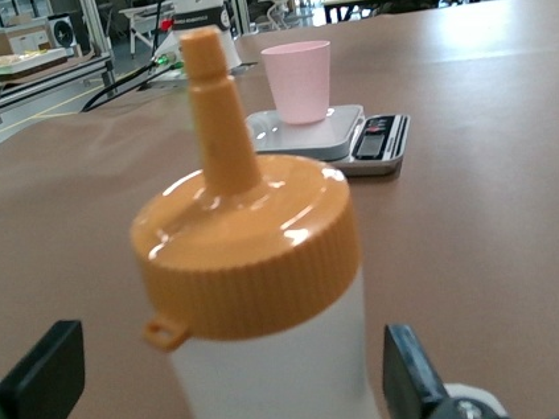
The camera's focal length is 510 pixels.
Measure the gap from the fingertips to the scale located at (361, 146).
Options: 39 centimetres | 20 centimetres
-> 39 centimetres
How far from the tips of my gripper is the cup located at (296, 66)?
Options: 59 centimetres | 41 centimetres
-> 41 centimetres
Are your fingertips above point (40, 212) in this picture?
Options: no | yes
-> no
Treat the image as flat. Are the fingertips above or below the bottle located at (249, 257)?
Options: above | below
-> below
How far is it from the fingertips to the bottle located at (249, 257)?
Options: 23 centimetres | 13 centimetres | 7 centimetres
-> 7 centimetres
